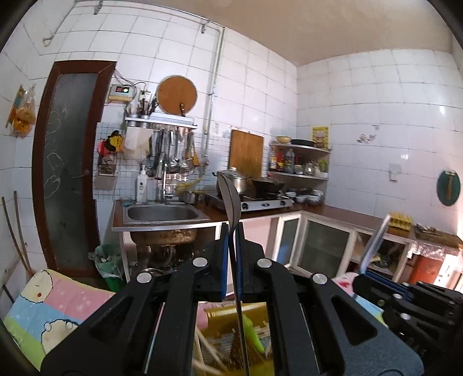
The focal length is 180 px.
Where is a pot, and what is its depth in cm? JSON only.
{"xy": [240, 180], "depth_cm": 132.8}
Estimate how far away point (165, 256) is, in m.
1.237
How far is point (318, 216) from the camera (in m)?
1.423
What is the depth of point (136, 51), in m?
1.051
